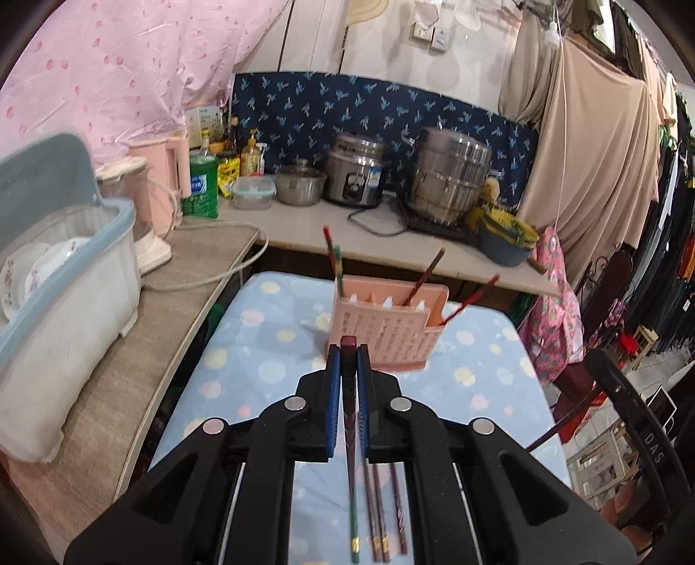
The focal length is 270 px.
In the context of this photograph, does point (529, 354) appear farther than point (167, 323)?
Yes

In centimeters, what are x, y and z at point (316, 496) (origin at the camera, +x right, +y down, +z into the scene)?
(-4.1, 27.2, 25.6)

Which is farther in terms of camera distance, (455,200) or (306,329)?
(455,200)

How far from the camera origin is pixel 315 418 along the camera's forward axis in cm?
7.2

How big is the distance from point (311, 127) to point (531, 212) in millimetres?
1100

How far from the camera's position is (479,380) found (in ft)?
1.47

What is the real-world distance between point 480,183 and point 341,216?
0.51 metres

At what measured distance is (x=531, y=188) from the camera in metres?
0.97

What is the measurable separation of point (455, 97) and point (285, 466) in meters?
1.42

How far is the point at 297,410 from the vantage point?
71 mm

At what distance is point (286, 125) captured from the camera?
40.54 inches

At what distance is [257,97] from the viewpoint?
93.2 centimetres

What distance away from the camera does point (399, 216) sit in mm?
1003

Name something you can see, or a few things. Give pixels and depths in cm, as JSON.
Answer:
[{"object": "pink holder", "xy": [385, 330], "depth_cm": 38.9}]

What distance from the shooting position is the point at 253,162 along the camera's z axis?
0.94 metres

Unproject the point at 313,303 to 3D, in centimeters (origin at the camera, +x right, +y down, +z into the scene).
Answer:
(-7.4, 4.6, 56.3)

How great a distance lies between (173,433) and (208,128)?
1.06 meters

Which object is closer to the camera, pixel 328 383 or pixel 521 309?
pixel 328 383
